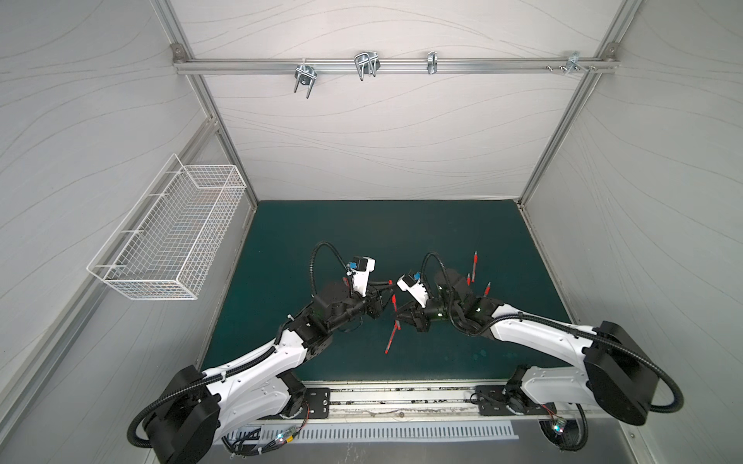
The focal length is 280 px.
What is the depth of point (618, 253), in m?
0.793
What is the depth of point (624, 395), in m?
0.415
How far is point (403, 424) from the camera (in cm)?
72.8
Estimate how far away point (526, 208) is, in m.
1.281
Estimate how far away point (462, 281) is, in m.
0.639
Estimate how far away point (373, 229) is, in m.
1.147
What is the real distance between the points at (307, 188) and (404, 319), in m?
0.722
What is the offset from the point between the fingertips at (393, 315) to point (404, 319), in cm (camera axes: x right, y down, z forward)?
2.8, 0.4, -1.9
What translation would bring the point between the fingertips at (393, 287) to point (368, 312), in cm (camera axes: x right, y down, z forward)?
-6.4, 4.6, -6.8
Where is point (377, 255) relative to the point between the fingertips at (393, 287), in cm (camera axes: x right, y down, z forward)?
-4.4, -9.2, -4.7
